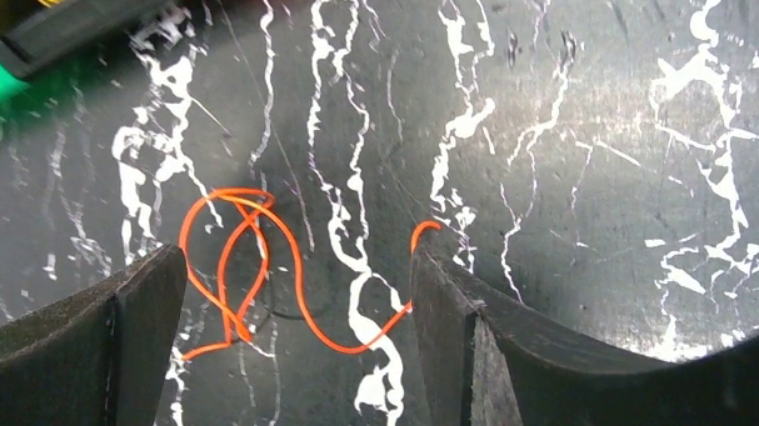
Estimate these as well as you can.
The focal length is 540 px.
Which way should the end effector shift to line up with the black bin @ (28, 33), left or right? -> Left.
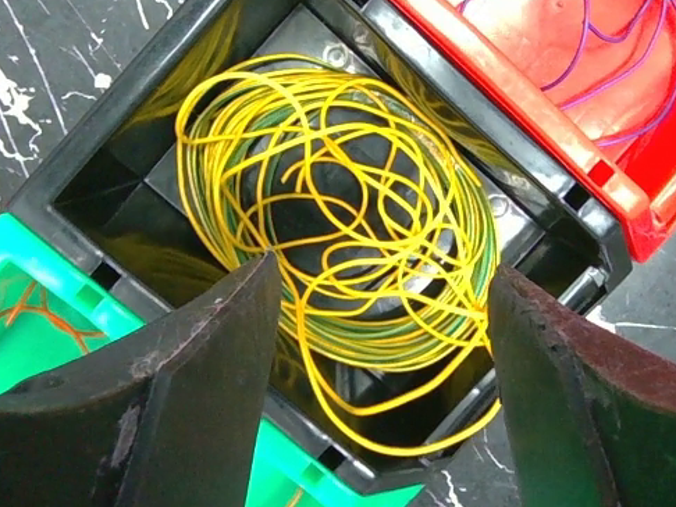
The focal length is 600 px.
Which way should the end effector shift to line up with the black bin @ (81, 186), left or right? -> Left.
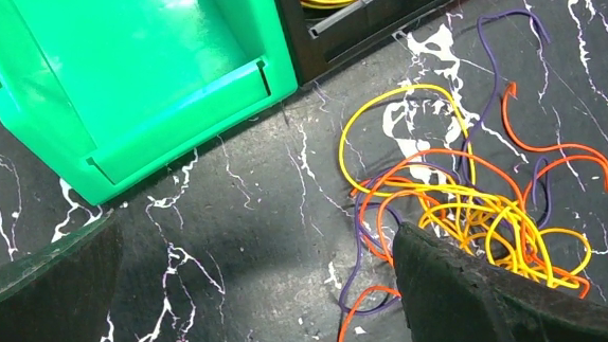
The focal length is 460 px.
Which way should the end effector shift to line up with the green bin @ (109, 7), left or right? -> Left.
